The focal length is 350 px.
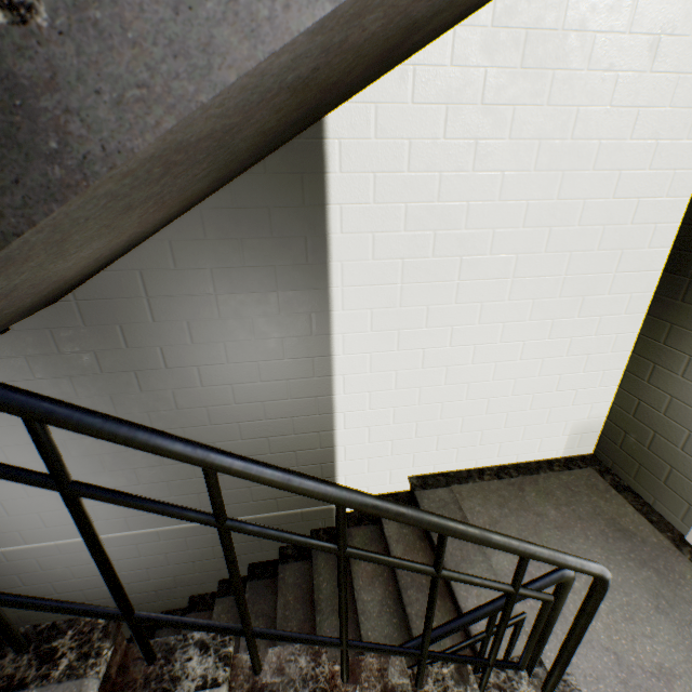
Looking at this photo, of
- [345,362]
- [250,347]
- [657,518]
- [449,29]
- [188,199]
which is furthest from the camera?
[657,518]

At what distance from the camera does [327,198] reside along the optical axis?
6.64 feet

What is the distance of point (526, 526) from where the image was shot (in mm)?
2631

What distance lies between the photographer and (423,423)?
2.86 m

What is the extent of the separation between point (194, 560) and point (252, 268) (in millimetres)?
2766

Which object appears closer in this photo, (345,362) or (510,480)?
(345,362)

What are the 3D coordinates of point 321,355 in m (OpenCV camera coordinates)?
(-0.17, 0.07, 2.46)

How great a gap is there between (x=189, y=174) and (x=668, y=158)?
9.46ft

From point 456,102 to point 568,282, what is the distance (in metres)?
1.45

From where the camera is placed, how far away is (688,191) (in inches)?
91.9

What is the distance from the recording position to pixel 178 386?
7.87 ft

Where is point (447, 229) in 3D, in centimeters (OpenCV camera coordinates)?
(64, -74, 221)

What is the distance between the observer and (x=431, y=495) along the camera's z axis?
2.89m

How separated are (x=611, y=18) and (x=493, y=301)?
1.60 meters

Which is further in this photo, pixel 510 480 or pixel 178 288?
pixel 510 480

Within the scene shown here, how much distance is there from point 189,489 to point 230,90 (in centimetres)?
293

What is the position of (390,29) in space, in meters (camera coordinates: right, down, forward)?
(0.12, -0.82, 0.90)

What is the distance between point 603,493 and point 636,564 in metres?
0.62

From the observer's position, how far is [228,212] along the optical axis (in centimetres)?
198

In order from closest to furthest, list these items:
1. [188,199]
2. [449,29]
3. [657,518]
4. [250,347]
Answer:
1. [188,199]
2. [449,29]
3. [250,347]
4. [657,518]

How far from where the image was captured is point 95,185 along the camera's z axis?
59cm

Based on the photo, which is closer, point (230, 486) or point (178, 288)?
point (178, 288)

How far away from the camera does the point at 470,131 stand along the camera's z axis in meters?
1.99
